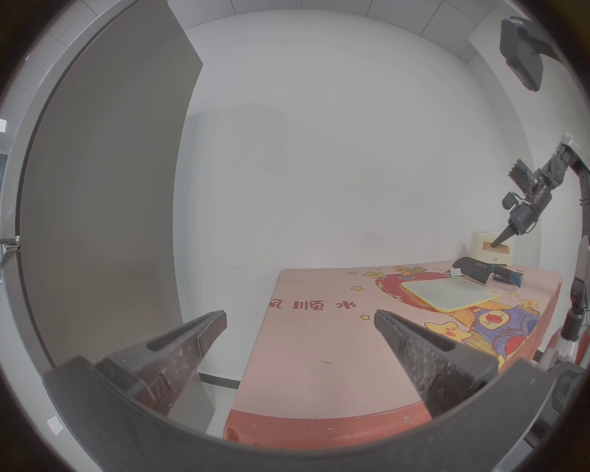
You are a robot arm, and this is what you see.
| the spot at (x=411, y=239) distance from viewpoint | 65 centimeters |
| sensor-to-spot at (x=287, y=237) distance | 65 centimeters |
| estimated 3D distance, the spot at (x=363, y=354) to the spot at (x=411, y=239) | 68 centimeters |
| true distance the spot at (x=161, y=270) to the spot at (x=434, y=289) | 79 centimeters |
